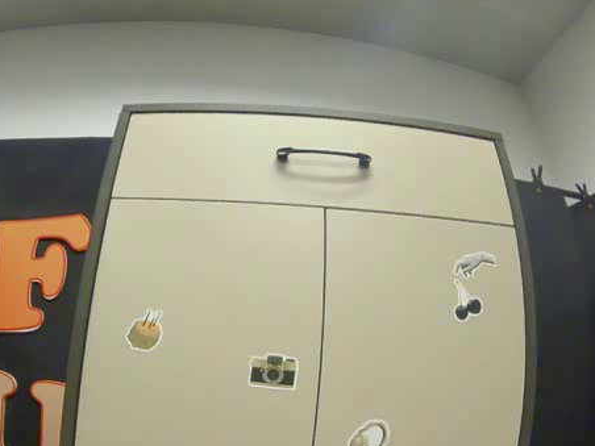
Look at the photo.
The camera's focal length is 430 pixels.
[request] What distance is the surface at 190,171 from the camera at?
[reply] approximately 50.3 cm
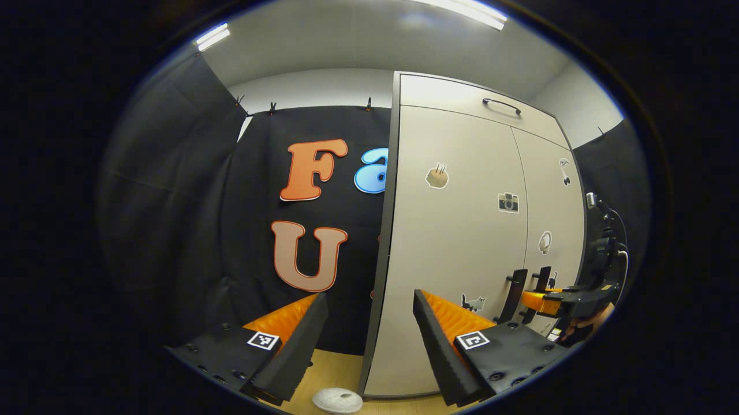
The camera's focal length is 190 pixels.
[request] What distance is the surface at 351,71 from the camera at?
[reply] approximately 137.7 cm
